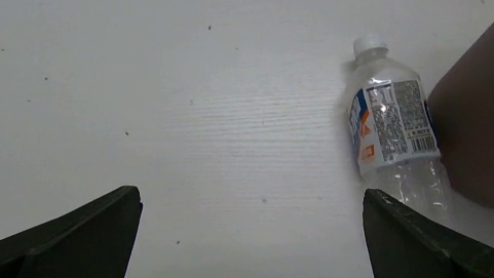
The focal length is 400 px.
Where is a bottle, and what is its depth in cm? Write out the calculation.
Location: (392, 137)
Edges: (354, 144), (430, 123)
Size in pixels = √((430 - 354)² + (144 - 123)²) = 79 px
True size ≈ 6.8 cm
Distance = focal length · true size / size in pixels = 400 · 6.8 / 79 = 34.4 cm
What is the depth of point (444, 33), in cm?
43.1
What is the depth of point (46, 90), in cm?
41.4
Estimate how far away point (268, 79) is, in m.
0.42
